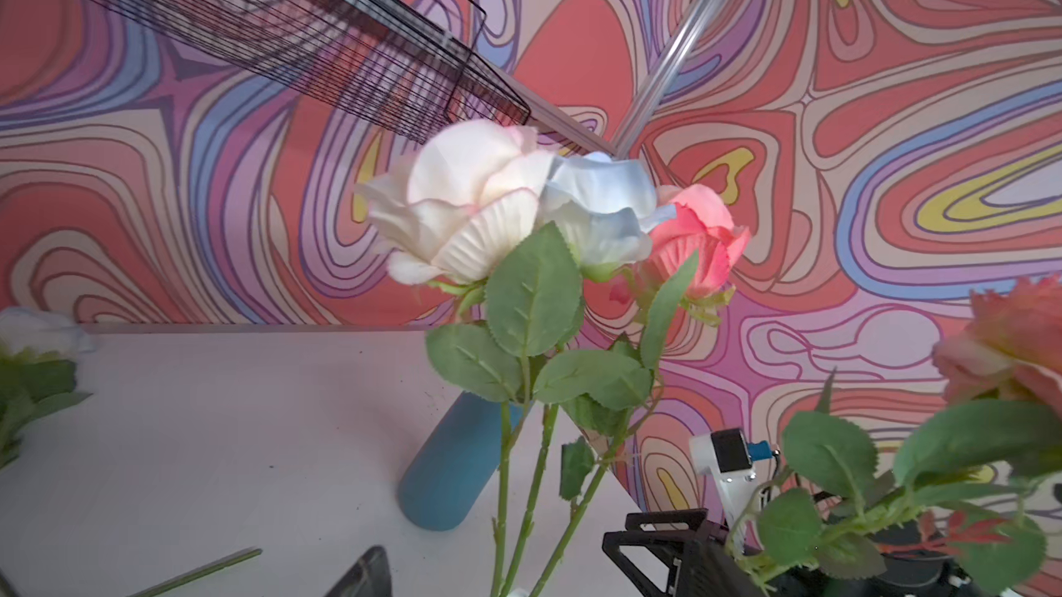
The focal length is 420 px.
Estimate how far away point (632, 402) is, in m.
0.233
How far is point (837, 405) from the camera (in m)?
0.648
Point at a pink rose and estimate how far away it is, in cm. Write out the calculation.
Location: (699, 232)
Edge pixels: (673, 273), (715, 193)
Size in the image = √((715 − 673)² + (273 − 193)²) = 90 px
Actual size ≈ 4.8 cm
Distance = focal length × actual size / size in the image = 420 × 4.8 / 90 = 22.4 cm
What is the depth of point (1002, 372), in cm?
14.7
